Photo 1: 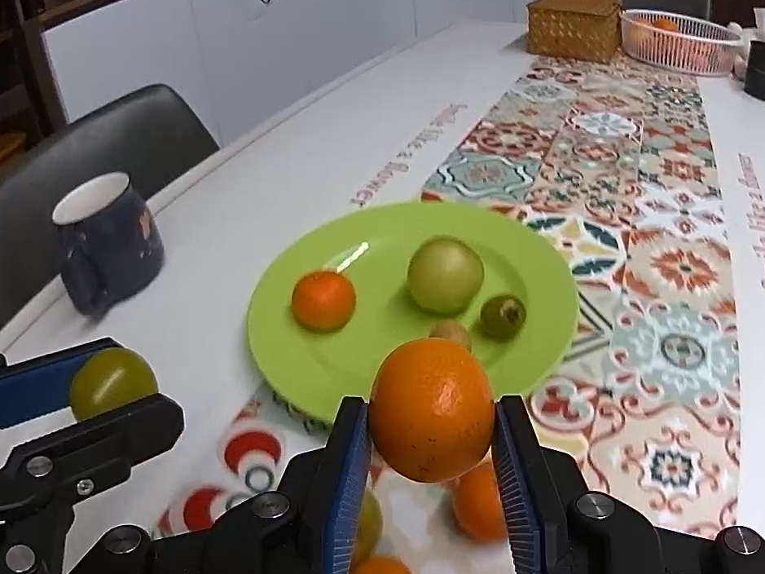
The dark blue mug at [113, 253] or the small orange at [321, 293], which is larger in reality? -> The dark blue mug
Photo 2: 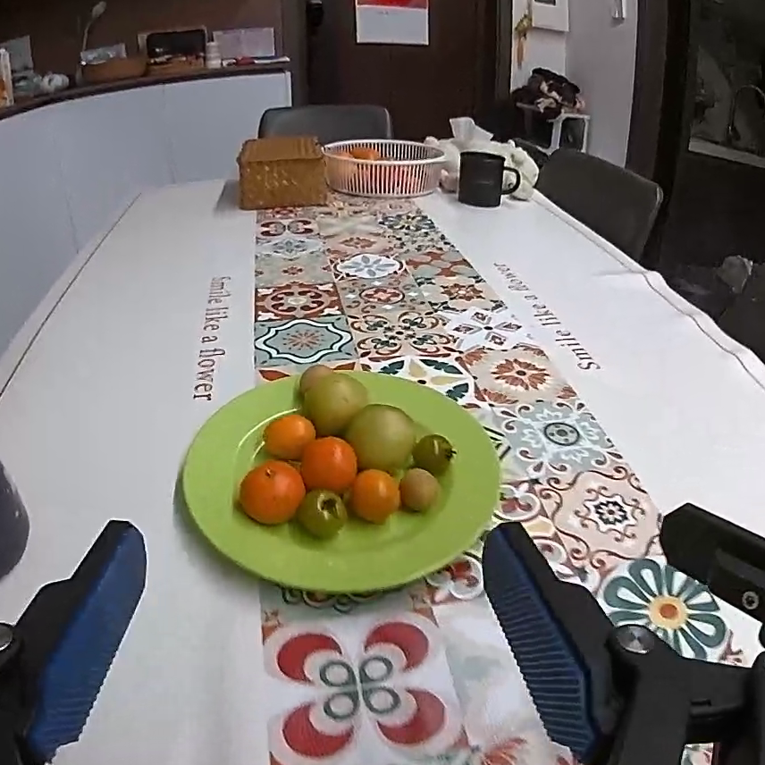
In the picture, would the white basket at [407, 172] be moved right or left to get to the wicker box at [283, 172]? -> Left
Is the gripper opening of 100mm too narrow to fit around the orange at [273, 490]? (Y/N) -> N
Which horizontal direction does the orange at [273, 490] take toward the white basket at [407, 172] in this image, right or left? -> Right
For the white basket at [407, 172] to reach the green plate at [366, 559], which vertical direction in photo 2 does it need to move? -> Down
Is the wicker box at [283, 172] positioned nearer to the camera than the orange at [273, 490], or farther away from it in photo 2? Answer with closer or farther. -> Farther
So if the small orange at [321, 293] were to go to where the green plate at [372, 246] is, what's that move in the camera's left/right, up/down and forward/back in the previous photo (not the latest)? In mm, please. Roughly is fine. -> Right by 23mm / up by 34mm / forward by 78mm
